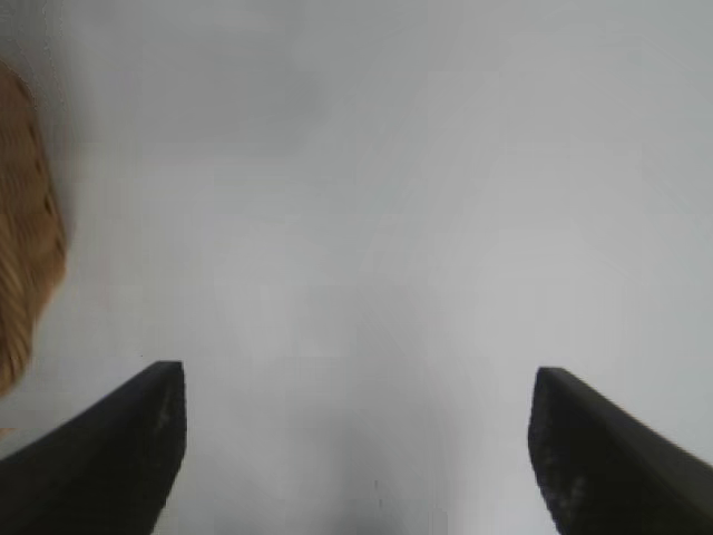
**Question:** Checking: how far is pixel x=470, y=145 from my camera right now? I need it in centimetres.
**Answer:** 30.8

**Question:** From where this photo was taken, how far away is pixel x=371, y=351? I need it in centimetres.
**Answer:** 33.7

**Question:** Distance of pixel x=374, y=240 from the lens? I need it in centimetres.
**Answer:** 32.0

**Question:** Where along the depth axis is pixel x=342, y=407, counting from the camera? I need it in centimetres.
**Answer:** 34.6

**Question:** Can you tell how far pixel x=300, y=175 is from the camera? I need it in centimetres.
**Answer:** 31.0

